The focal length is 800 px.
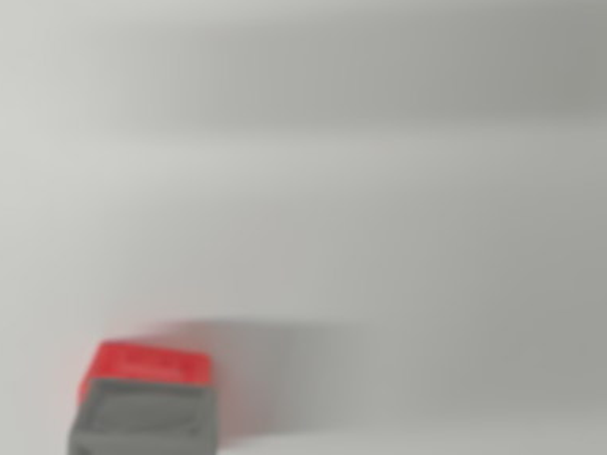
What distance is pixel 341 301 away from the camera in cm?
38.2

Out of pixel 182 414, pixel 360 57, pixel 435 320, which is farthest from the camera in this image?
pixel 435 320

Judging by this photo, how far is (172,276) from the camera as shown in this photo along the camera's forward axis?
375 mm

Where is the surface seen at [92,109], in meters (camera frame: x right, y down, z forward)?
(-0.094, -0.052, 0.355)

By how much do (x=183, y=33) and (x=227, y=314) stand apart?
0.130 metres

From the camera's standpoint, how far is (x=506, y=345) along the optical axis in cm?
39.3

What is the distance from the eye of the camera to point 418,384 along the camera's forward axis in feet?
1.294

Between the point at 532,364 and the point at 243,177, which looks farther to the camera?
the point at 532,364

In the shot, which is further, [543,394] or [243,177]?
[543,394]

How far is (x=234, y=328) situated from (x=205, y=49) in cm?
13.0

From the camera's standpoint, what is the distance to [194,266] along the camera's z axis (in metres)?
0.374

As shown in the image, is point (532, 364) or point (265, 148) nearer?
point (265, 148)

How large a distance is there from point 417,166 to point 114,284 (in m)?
0.151

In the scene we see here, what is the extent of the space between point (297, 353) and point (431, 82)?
0.462ft

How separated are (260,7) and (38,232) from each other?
0.468ft

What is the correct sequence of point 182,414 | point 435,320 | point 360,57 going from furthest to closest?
1. point 435,320
2. point 360,57
3. point 182,414

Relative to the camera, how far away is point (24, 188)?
361mm

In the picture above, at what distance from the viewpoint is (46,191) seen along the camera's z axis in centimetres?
36.2

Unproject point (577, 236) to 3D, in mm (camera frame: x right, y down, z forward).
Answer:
(128, 5, 382)

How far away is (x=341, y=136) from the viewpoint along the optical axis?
364 millimetres

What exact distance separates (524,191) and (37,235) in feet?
0.741

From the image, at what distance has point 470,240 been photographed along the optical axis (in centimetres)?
37.9

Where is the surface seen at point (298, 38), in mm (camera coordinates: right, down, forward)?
(-2, -82, 354)
